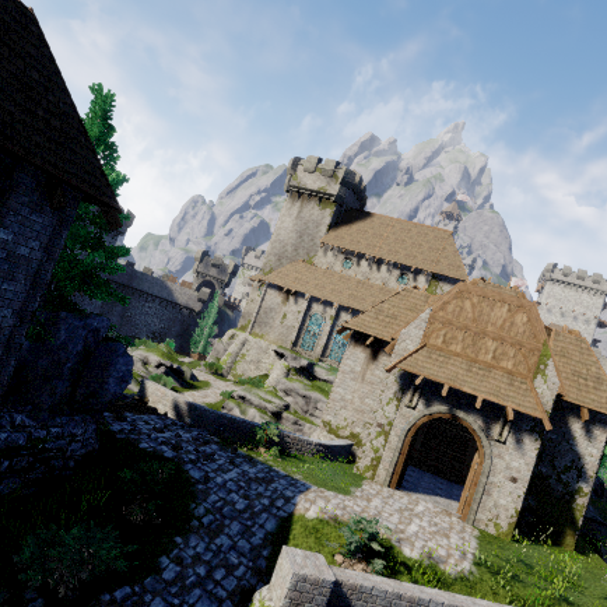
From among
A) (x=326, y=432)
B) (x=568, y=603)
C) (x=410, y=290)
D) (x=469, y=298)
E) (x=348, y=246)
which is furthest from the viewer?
(x=348, y=246)

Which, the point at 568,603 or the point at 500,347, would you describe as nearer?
the point at 568,603

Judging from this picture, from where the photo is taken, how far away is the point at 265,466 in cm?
1538

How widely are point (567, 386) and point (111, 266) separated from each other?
18.8m

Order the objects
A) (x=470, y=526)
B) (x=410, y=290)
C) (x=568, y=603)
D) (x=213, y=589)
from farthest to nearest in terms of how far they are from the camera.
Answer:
(x=410, y=290) > (x=470, y=526) > (x=568, y=603) > (x=213, y=589)

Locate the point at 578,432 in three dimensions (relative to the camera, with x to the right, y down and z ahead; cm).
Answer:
(1187, 559, 1894)

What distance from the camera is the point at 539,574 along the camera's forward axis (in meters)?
14.3

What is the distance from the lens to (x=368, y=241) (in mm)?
46558

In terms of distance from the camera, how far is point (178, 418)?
17938 millimetres

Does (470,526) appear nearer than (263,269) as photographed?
Yes

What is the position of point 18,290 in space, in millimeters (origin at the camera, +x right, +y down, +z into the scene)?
(-5854, -268, 9370)

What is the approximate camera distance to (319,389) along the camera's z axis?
2890 centimetres

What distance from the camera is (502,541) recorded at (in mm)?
16147

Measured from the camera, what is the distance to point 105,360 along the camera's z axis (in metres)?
12.5

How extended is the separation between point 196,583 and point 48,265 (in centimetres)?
787

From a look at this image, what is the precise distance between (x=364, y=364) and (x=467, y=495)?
760 cm

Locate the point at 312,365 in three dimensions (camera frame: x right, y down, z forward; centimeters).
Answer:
(82, 527, 3769)

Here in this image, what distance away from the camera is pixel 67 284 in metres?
12.3

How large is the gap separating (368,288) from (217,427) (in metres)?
27.8

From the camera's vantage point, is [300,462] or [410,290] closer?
[300,462]

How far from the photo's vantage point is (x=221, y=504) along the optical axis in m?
12.5

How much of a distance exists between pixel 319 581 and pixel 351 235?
40.7 metres

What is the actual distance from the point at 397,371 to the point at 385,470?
4.13 metres
